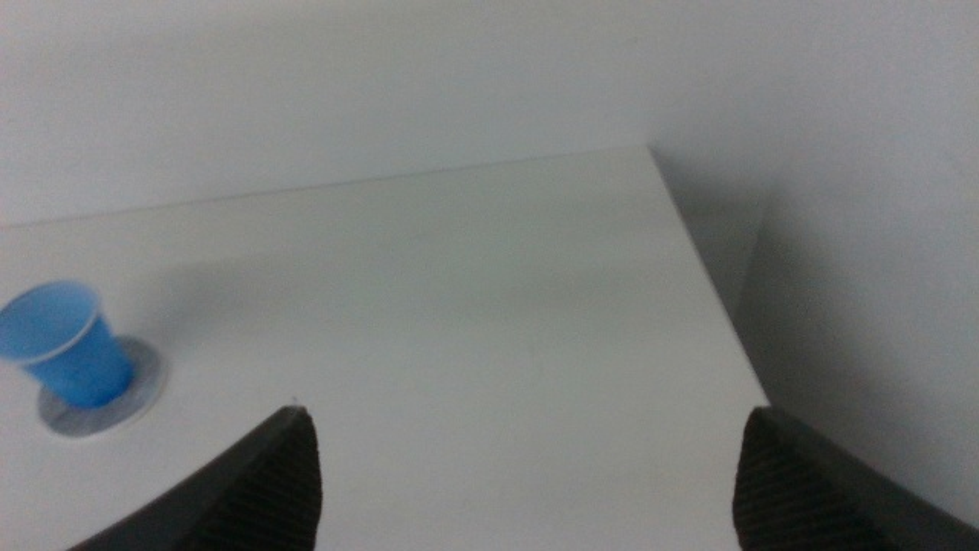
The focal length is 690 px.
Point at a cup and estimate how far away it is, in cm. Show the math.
Location: (65, 345)
Edges: (31, 289), (88, 407)
Span in pixels = √((88 - 31)² + (407 - 289)²) = 131 px
Actual span ≈ 9.2 cm
Depth = focal length · actual span / span in pixels = 690 · 9.2 / 131 = 48.5 cm
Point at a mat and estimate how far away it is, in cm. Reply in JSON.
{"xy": [143, 383], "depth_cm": 52.4}
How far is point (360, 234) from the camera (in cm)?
63.0
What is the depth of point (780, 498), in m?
0.10
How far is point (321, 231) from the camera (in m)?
0.64
